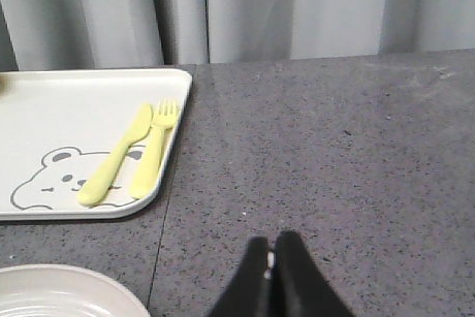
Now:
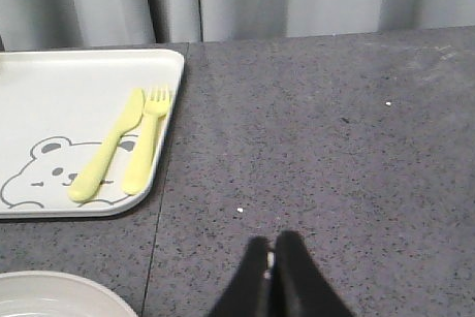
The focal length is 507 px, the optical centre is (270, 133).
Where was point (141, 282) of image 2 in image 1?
[147, 279]
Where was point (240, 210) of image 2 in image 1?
[244, 213]
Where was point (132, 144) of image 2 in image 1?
[140, 153]
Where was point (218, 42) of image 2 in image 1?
[224, 64]
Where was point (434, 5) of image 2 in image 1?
[432, 29]
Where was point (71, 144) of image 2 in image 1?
[81, 153]
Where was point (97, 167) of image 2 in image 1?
[106, 174]
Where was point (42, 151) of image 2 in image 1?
[53, 160]
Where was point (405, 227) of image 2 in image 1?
[406, 229]
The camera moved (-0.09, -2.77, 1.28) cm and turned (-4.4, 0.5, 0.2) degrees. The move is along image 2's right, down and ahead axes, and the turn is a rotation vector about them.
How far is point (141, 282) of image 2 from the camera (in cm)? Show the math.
Match in image 1: (147, 279)
Lens distortion: small
Corrected for the turn = (147, 279) rotated by (4.4, -0.5, -0.2) degrees = (145, 238)
Shift in y = 238 - 282 = -44 px
Pixels from centre = 238 - 133 = 105 px
Depth = (focal length × move down - pixels from centre × move ahead) / shift = (507 × (-2.77) - 105 × 1.28) / (-44) = (-1404.39 - 134.4) / (-44) = -1538.79 / (-44) = 35.0 cm
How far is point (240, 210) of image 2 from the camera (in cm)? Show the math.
Match in image 1: (244, 213)
Lens distortion: small
Corrected for the turn = (244, 213) rotated by (4.4, -0.5, -0.2) degrees = (240, 174)
Shift in y = 174 - 210 = -36 px
Pixels from centre = 174 - 133 = 41 px
Depth = (focal length × move down - pixels from centre × move ahead) / shift = (507 × (-2.77) - 41 × 1.28) / (-36) = (-1404.39 - 52.48) / (-36) = -1456.87 / (-36) = 40.5 cm
